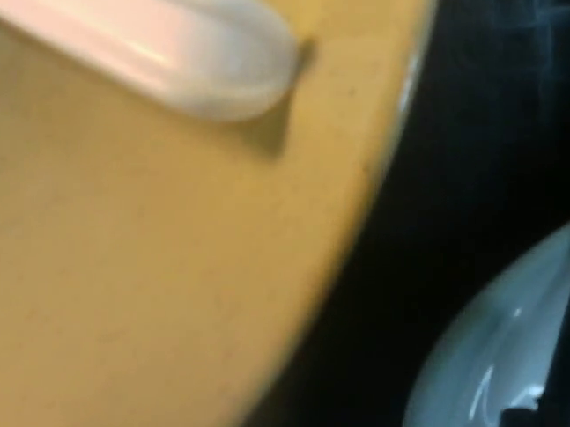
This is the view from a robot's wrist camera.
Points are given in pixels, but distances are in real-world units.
The point at column 344, row 209 and the point at column 529, row 127 sit about 8 cm from each other.
In the real scene, the point at column 318, row 237 and the point at column 361, row 386 are separated by 9 cm, point to point.
The estimated distance from the point at column 432, row 393 to the point at column 185, row 33 is 8 cm.
The distance between the camera and the point at column 285, row 331 comes out to 10 cm.
Between the point at column 361, row 386 and the point at column 344, row 209, the more distant from the lens is the point at column 361, row 386.
Along the camera's viewing axis, the point at column 432, row 393 is 14 cm out.
The extra depth of the point at column 529, row 127 over the point at column 185, row 33 is 6 cm.
The image puts the point at column 318, row 237 at a depth of 10 cm.
